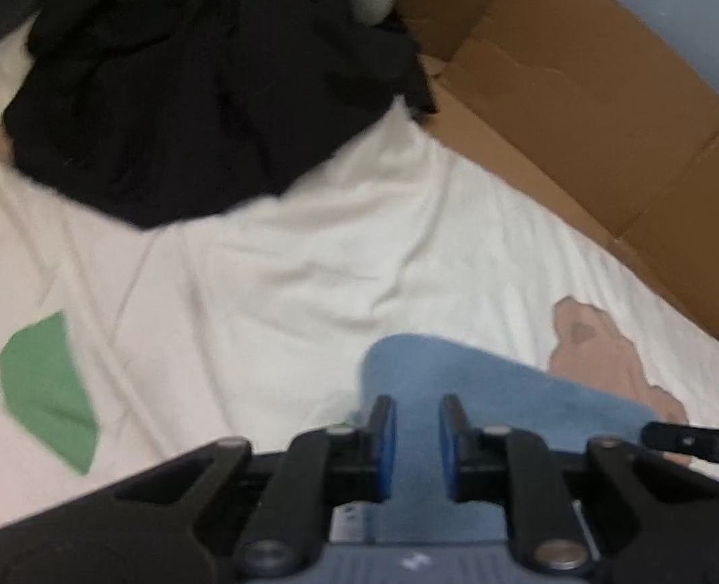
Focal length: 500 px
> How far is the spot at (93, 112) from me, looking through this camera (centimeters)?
26 centimeters, roughly.
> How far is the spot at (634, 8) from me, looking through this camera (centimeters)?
40 centimeters, roughly.
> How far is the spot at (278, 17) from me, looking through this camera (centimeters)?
28 centimeters, roughly.
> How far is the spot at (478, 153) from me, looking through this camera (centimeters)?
50 centimeters, roughly.
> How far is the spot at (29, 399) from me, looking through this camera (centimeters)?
19 centimeters, roughly.
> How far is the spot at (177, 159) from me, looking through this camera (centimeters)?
27 centimeters, roughly.
